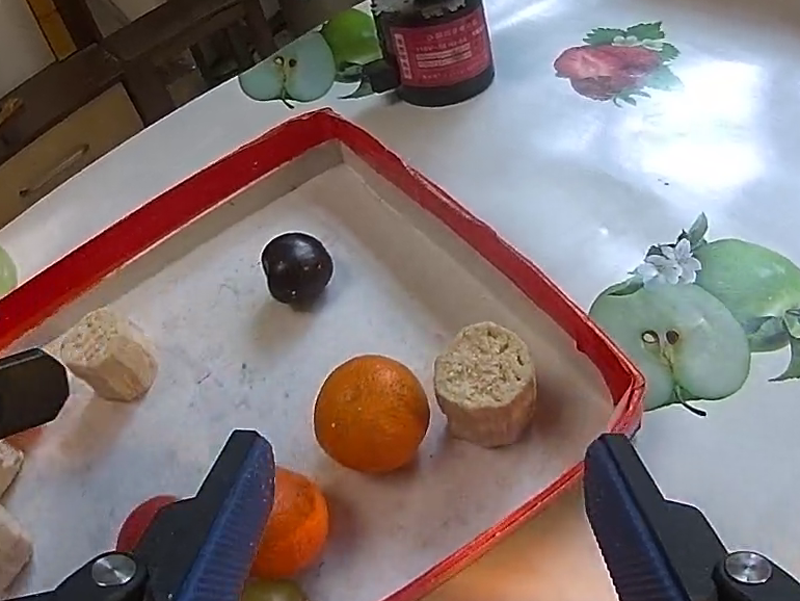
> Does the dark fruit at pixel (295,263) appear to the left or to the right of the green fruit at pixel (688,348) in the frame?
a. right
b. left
b.
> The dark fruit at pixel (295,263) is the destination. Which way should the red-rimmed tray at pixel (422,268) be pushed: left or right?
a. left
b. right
a.
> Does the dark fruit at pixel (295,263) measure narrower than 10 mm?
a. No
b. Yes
a.
